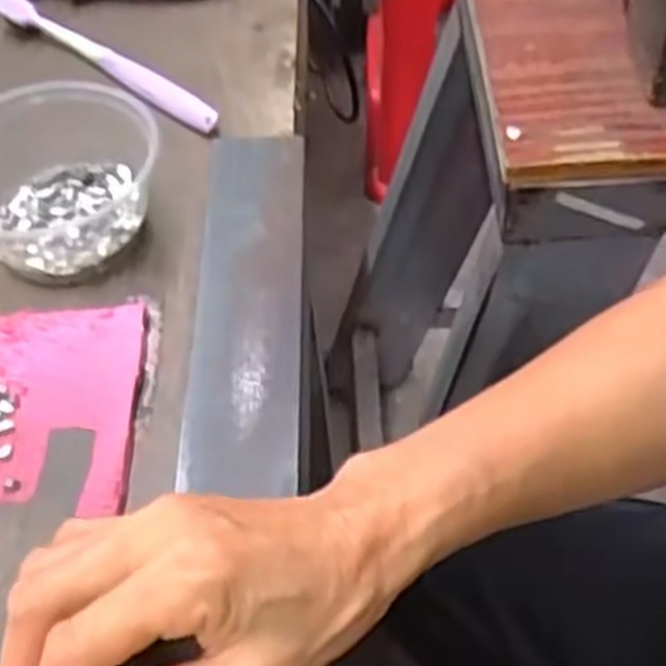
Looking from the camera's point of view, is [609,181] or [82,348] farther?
[609,181]

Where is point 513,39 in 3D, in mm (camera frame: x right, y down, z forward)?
(121, -197, 635)

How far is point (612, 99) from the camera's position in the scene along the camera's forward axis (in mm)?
581

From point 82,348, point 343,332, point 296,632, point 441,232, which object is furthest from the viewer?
point 343,332

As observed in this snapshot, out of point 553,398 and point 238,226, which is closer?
point 553,398

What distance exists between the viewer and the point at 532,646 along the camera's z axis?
0.583 metres

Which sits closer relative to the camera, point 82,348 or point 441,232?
point 82,348

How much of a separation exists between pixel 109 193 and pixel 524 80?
27.7 cm

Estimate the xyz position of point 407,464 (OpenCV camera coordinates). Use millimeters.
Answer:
(26, 47, 338)

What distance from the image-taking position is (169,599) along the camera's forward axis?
0.274 metres

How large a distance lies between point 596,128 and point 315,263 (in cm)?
89.0

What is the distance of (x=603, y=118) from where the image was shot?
570 millimetres

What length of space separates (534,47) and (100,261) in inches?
13.17

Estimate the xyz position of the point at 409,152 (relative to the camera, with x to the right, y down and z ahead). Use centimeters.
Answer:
(7.4, -17.3, 90.9)

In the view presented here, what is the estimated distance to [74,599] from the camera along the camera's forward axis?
0.285m

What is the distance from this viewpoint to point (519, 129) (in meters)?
0.567

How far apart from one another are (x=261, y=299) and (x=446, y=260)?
1.949 ft

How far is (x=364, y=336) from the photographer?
43.97 inches

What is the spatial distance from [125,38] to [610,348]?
36.5 cm

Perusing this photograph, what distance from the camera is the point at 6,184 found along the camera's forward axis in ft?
1.589

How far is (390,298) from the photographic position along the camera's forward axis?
106.7cm

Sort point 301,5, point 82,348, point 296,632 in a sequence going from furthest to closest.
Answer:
1. point 301,5
2. point 82,348
3. point 296,632

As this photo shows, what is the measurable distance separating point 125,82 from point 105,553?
13.63 inches
